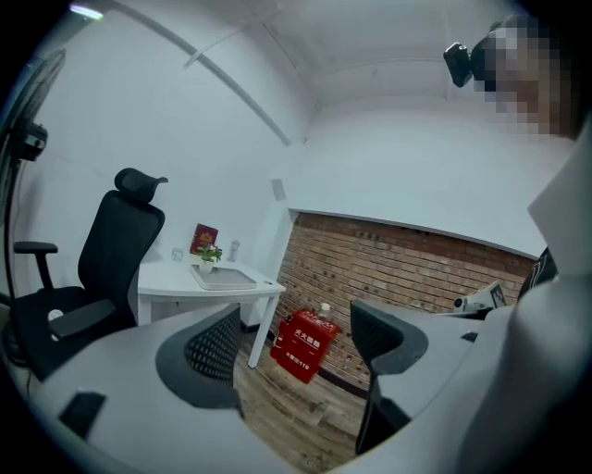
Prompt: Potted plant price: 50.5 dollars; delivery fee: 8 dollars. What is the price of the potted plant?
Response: 50.5 dollars

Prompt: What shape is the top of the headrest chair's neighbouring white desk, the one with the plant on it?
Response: Roughly rectangular

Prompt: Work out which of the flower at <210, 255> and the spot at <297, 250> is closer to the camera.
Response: flower at <210, 255>

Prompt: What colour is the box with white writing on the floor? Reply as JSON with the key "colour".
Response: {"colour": "red"}

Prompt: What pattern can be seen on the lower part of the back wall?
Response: A brick pattern

